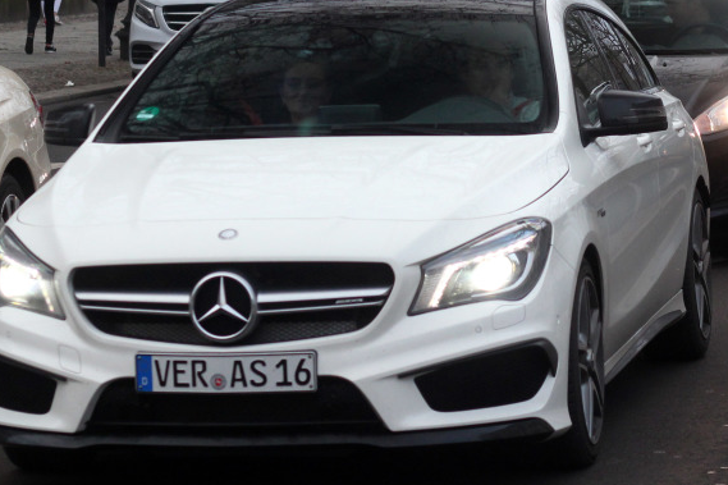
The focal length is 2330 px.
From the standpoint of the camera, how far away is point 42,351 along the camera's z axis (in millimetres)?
6557

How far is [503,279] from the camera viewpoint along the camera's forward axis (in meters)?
6.51

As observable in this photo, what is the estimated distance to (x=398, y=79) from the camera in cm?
761

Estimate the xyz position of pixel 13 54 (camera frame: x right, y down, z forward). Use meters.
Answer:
(-4.26, -2.28, 28.33)

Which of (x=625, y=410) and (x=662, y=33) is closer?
(x=625, y=410)

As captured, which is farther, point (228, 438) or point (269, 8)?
point (269, 8)

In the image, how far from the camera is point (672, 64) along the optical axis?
1213 centimetres

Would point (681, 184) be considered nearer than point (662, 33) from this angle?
Yes

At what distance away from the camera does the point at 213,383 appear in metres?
6.36

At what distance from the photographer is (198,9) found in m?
22.9

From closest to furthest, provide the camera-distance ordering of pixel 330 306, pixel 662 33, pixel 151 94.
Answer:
1. pixel 330 306
2. pixel 151 94
3. pixel 662 33

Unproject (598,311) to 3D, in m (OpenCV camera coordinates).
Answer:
(0.72, 0.21, 7.13)

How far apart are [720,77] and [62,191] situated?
5556 millimetres

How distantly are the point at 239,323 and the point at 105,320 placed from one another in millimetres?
405

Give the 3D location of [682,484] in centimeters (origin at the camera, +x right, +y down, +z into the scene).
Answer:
(95, 72, 696)

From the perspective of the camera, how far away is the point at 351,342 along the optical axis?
6.33m

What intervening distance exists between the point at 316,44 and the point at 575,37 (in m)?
0.96

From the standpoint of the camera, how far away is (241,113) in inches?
298

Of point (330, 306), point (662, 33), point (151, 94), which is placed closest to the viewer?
point (330, 306)

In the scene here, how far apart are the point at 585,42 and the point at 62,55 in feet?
68.0

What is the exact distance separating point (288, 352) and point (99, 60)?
68.1 feet

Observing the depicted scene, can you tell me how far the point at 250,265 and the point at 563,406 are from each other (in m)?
1.02

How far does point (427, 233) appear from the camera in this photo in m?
6.46
